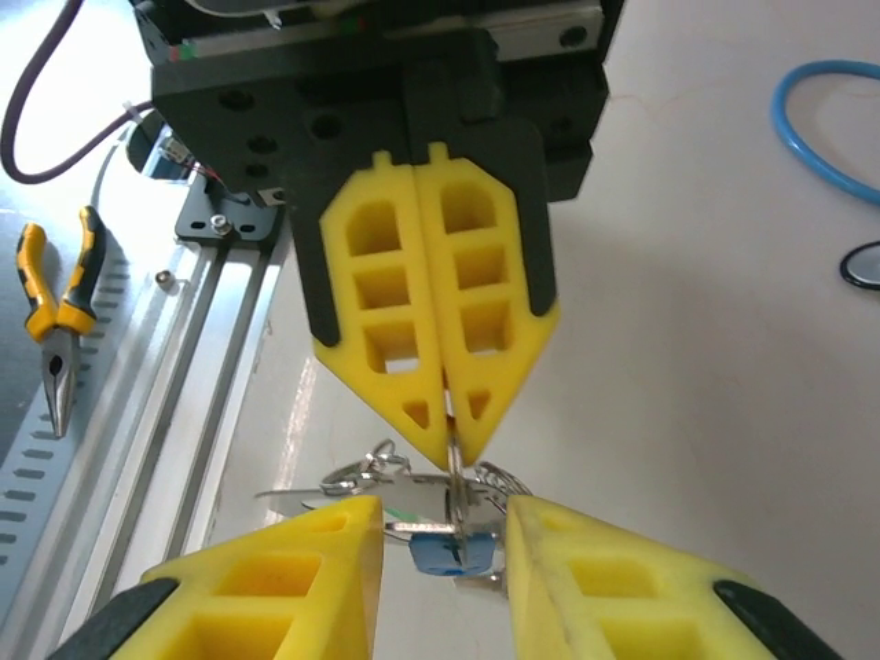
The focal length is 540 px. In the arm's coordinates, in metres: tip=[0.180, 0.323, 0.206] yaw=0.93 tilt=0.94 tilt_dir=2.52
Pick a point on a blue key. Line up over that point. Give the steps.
Blue key: at (435, 553)
Spot straight below the gripper: (446, 539)
Gap right in the picture ≈ -0.003 m
Gap up in the picture ≈ -0.002 m
Picture right, in the arm's axes = (cos(yaw), sin(yaw)) = (cos(0.93), sin(0.93)) = (0.598, 0.802)
Picture up, in the arm's axes = (-sin(yaw), cos(yaw)) = (-0.802, 0.598)
Move = gap right × picture right + gap up × picture up = -0.003 × (0.598, 0.802) + (-0.002) × (-0.802, 0.598) = (0.000, -0.004) m
Target = tip + move = (0.180, 0.323) + (0.000, -0.004) = (0.180, 0.319) m
Length of the move = √(0.000² + (-0.004)²) = 0.004 m
Lined up before moving (within 0.02 m)? 0.004 < 0.02, so yes
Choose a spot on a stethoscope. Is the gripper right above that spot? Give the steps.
Stethoscope: at (860, 267)
Spot straight below the gripper: (446, 539)
Gap right in the picture ≈ 0.248 m
Gap up in the picture ≈ 0.171 m
Picture right, in the arm's axes = (cos(yaw), sin(yaw)) = (cos(0.93), sin(0.93)) = (0.598, 0.802)
Picture up, in the arm's axes = (-sin(yaw), cos(yaw)) = (-0.802, 0.598)
Move = gap right × picture right + gap up × picture up = 0.248 × (0.598, 0.802) + 0.171 × (-0.802, 0.598) = (0.011, 0.301) m
Target = tip + move = (0.180, 0.323) + (0.011, 0.301) = (0.191, 0.624) m
Length of the move = √(0.011² + 0.301²) = 0.301 m
Lined up (within 0.02 m)? 0.301 ≥ 0.02, so no
